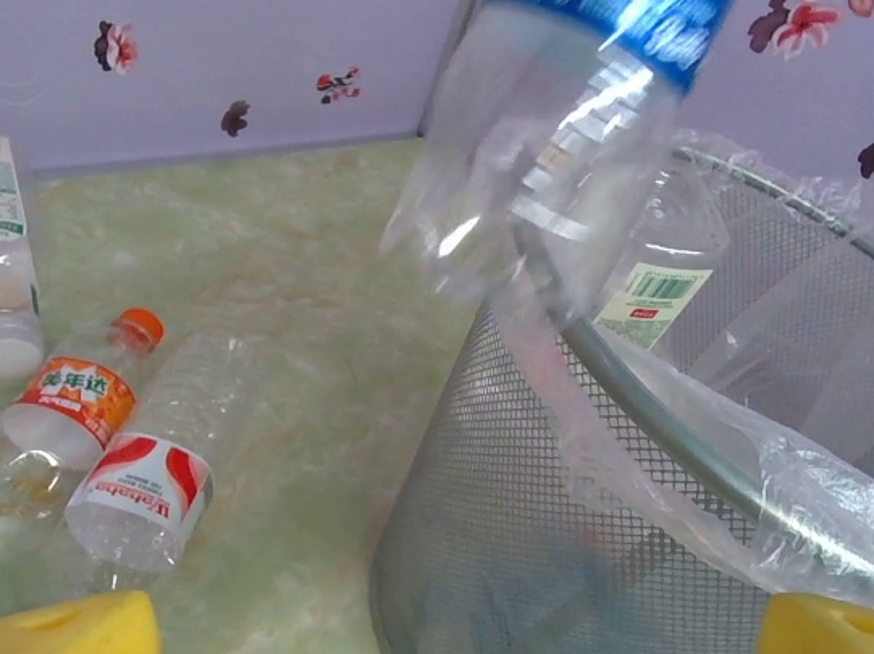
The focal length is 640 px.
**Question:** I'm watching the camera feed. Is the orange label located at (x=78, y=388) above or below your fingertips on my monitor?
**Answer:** above

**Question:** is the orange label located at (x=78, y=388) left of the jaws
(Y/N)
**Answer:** Y

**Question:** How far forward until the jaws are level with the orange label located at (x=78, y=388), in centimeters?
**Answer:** 24.5

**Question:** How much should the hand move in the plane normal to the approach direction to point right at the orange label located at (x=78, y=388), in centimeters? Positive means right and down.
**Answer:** -22.0, 10.6

